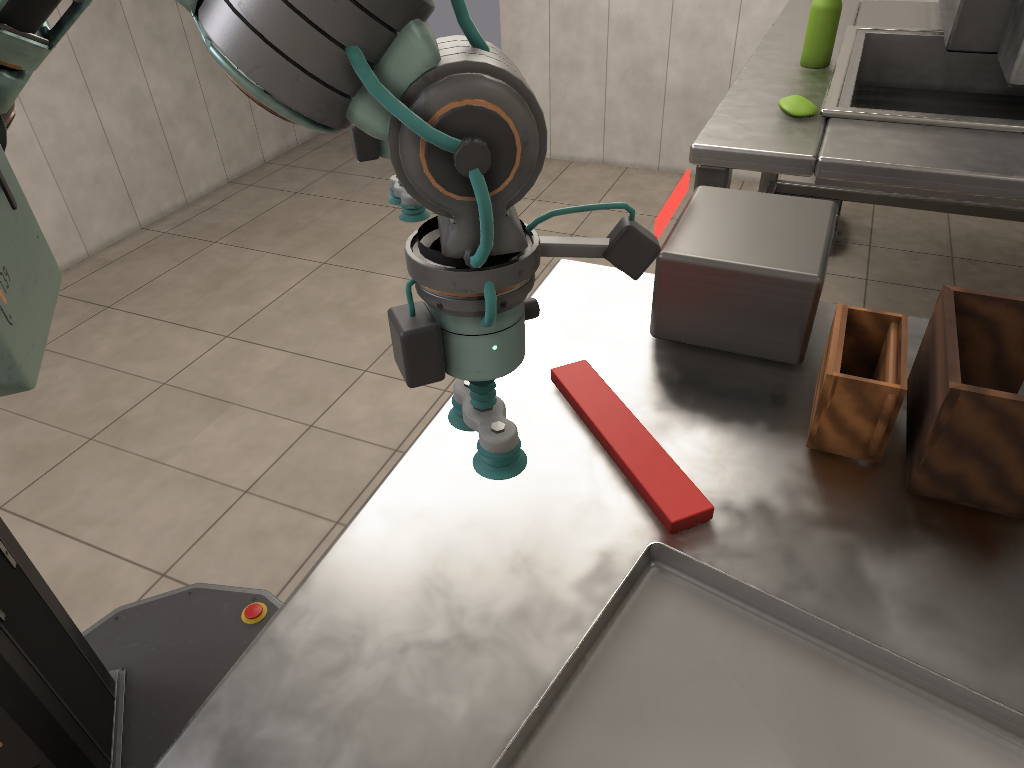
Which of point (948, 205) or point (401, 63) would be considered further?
point (948, 205)

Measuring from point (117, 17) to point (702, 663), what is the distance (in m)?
3.57

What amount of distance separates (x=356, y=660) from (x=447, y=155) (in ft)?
1.51

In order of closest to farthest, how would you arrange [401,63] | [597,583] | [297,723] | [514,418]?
[401,63], [297,723], [597,583], [514,418]

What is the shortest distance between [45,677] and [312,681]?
633 millimetres

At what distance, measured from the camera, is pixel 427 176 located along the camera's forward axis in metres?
0.31

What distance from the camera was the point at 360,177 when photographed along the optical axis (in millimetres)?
3798

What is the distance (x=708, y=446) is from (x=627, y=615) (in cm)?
24.7

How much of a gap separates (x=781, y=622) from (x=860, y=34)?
2.13 meters

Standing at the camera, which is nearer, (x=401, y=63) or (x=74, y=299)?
(x=401, y=63)

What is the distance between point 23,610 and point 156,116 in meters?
3.00

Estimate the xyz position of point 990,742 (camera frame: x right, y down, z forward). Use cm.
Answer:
(35.4, 26.5, 52.8)

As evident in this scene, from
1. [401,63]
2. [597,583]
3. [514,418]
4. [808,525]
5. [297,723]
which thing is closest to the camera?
[401,63]

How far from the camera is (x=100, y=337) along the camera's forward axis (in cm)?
262.9

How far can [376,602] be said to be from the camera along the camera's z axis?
0.65 metres

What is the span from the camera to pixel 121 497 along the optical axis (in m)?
1.97

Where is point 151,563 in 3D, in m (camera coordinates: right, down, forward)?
(-0.898, 0.447, 1.778)

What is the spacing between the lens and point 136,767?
1129 mm

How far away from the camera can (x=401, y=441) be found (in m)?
2.10

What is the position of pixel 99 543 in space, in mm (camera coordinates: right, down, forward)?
(-1062, 411, 1837)

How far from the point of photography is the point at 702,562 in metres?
0.64

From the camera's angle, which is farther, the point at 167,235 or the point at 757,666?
the point at 167,235

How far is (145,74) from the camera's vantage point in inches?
127.30
